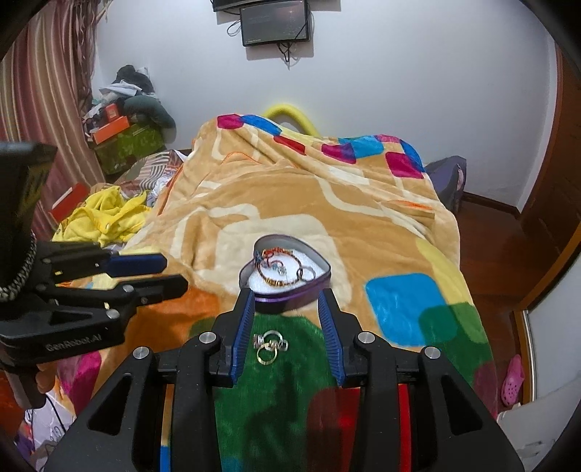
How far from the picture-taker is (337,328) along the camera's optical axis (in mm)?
85

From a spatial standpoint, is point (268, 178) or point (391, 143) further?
point (391, 143)

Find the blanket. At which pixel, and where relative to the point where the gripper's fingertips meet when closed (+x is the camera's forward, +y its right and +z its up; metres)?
(363, 225), offset (0.201, 0.123, 0.059)

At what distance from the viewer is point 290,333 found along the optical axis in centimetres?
21.3

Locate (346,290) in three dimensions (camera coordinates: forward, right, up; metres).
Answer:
(0.253, 0.075, -0.059)

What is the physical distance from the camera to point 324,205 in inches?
13.98

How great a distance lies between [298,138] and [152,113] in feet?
4.23

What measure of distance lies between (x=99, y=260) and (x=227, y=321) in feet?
0.41

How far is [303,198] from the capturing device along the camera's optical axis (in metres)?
0.36

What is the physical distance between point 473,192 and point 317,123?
4.302 ft

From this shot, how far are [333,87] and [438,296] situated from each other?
4.273ft

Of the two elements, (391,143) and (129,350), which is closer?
(129,350)

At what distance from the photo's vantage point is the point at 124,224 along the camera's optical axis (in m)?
0.50

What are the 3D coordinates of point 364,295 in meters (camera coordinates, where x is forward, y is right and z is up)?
(0.244, 0.095, -0.064)

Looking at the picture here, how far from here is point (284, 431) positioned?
138mm

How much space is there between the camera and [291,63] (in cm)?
102.9

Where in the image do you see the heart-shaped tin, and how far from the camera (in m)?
(287, 294), 0.220 m

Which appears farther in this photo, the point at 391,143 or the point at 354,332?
the point at 391,143

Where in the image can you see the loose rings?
(269, 345)

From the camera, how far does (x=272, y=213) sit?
13.89 inches
